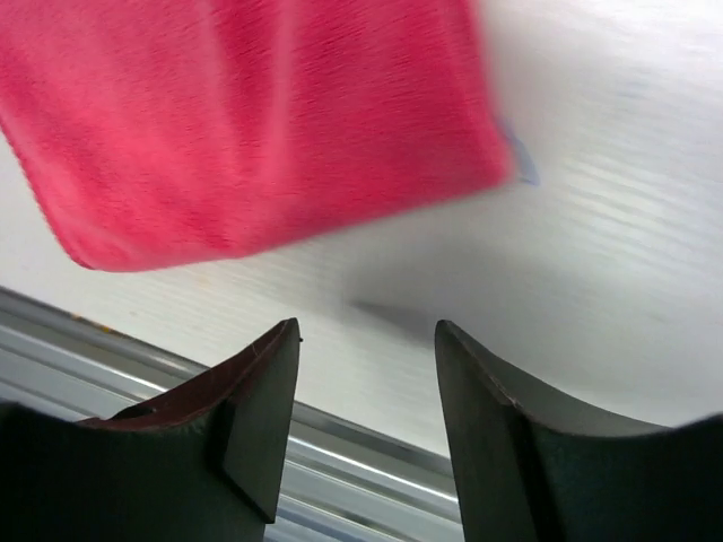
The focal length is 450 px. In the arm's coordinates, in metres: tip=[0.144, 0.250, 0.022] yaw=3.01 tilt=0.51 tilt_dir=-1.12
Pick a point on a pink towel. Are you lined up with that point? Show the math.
Pink towel: at (182, 130)
Going straight down, the gripper lands at: (381, 305)
Error right in the image ≈ -0.064 m
Error up in the image ≈ 0.061 m
Image right, in the arm's axes = (cos(yaw), sin(yaw)) = (cos(3.01), sin(3.01)) = (-0.991, 0.131)
Image up, in the arm's axes = (-sin(yaw), cos(yaw)) = (-0.131, -0.991)
Move = error right × image right + error up × image up = -0.064 × (-0.991, 0.131) + 0.061 × (-0.131, -0.991) = (0.055, -0.069) m
New position = tip + move = (0.144, 0.250) + (0.055, -0.069) = (0.199, 0.181) m
Length of the move = √(0.055² + (-0.069)²) = 0.088 m
Lined up (within 0.02 m)? 0.088 ≥ 0.02, so no
